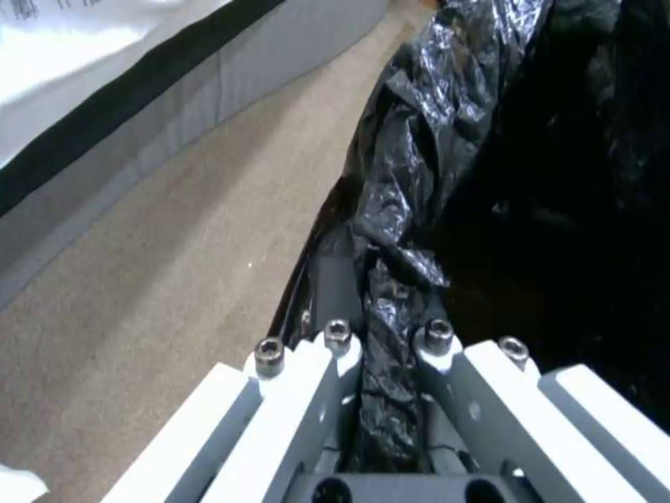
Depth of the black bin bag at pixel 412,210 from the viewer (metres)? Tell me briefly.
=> 0.132 m.
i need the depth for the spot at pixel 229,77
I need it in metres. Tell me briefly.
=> Close to 0.718 m.
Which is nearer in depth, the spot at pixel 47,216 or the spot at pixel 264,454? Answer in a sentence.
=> That's the spot at pixel 264,454.
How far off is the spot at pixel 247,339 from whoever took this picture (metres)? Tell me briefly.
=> 0.544 m from the camera.
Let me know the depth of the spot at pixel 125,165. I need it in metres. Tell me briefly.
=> Somewhere near 0.586 m.
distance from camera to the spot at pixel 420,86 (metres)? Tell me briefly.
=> 0.151 m.
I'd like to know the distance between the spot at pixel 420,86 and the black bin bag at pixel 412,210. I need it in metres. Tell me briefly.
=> Best guess: 0.048 m.
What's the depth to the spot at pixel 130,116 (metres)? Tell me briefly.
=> Roughly 0.452 m.
